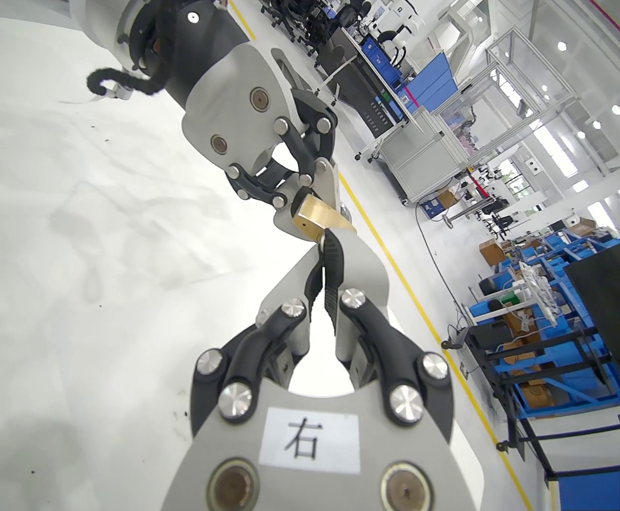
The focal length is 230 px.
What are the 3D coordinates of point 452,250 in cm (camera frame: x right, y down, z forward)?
(208.7, 4.8, 348.0)

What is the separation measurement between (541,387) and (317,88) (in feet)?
13.04

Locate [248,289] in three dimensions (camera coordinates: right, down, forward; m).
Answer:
(-0.082, 0.052, 0.292)

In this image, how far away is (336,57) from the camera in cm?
327.4

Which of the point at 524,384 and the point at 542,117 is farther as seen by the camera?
the point at 542,117

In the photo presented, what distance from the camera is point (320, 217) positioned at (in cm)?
14.7

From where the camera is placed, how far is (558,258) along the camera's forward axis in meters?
3.53

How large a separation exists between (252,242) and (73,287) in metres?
0.19

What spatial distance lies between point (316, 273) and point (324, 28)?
205.02 inches

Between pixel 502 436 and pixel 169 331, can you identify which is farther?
pixel 502 436

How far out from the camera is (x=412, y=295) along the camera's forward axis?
83.24 inches

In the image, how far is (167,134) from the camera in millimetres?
323

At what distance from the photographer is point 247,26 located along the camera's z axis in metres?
2.78

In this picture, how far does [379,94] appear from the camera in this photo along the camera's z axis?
2.76 m

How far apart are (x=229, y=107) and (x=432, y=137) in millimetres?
3296

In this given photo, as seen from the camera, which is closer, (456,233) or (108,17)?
(108,17)

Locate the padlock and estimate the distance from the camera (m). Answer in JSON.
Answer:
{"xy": [318, 217], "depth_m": 0.146}

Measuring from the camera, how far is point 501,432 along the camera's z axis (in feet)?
6.06
